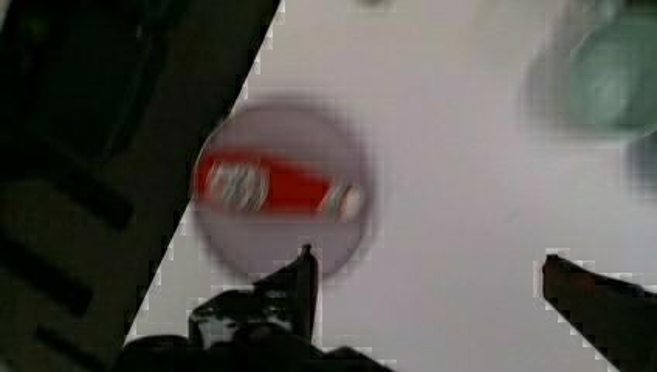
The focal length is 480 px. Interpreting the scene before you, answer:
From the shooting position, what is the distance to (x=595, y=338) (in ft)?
0.458

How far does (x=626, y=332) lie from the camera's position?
12.6 cm

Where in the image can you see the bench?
(465,140)

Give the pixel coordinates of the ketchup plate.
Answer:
[282,189]

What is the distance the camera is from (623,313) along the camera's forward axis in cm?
12.7

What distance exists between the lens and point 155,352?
94mm

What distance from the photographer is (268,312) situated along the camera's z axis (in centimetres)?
11.2

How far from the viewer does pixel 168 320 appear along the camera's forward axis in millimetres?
549

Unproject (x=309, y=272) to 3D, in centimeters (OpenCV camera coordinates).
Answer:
(-0.8, 2.6, 13.6)

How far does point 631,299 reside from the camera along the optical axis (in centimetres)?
12.5

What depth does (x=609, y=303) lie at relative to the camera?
0.436ft
